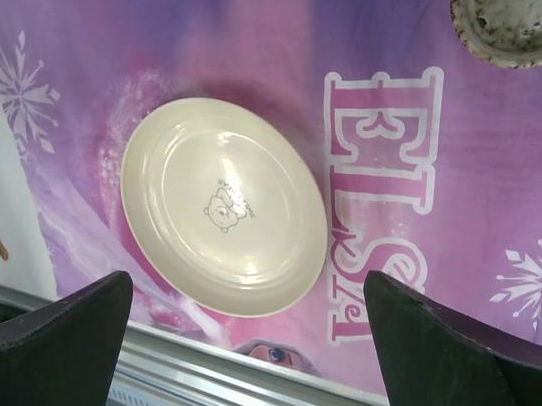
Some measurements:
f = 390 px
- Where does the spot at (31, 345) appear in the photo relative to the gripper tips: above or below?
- below
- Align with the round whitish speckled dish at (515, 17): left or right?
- right
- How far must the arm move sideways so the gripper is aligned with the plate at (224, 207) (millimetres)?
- left 24 millimetres
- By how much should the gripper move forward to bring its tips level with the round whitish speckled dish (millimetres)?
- 139 millimetres
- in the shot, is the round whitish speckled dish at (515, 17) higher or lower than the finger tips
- higher
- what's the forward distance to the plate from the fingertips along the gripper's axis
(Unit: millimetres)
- 153 millimetres
